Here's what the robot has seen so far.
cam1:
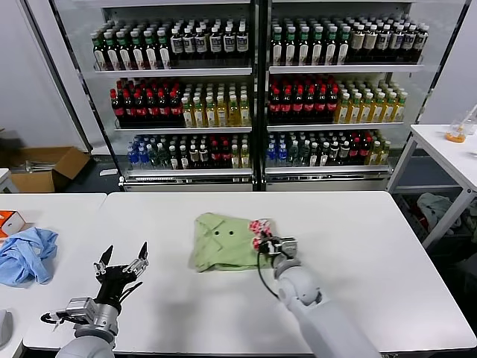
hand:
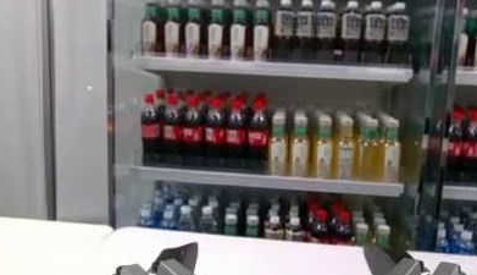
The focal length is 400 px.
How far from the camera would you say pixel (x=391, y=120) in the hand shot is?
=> 4.2 ft
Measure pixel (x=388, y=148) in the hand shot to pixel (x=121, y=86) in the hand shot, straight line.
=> 2.8 ft
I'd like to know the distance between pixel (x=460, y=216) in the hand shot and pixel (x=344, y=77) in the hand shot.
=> 2.2 ft
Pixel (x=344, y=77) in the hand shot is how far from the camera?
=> 4.0 ft
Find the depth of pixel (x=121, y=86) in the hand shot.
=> 4.2 ft
